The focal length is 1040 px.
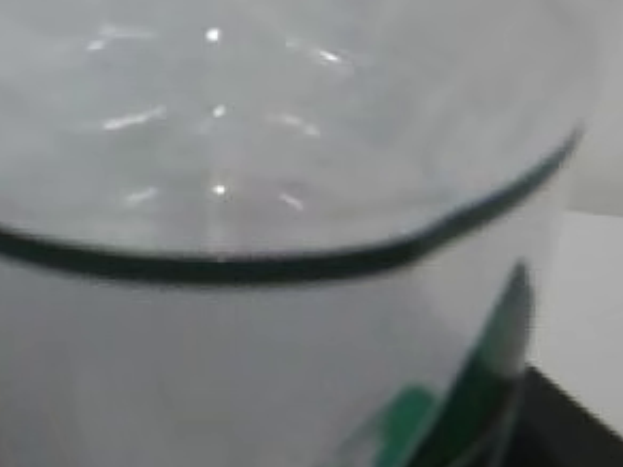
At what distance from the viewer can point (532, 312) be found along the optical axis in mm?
262

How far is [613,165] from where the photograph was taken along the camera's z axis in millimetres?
308

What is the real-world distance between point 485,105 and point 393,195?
3.6cm

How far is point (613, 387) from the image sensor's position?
0.796 ft

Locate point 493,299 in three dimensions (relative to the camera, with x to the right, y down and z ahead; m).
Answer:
(0.044, 0.016, 0.268)

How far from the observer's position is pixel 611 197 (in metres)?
0.314

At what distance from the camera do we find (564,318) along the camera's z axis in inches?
10.27

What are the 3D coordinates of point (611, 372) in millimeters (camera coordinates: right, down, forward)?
(66, 30, 246)

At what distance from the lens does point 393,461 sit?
0.082 metres

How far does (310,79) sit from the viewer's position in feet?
0.976

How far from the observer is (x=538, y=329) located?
0.841ft

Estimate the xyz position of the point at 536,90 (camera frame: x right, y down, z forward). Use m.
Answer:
(0.062, -0.040, 0.301)

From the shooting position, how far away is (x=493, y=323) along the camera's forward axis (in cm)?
25.9

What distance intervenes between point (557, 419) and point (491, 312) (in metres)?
0.162
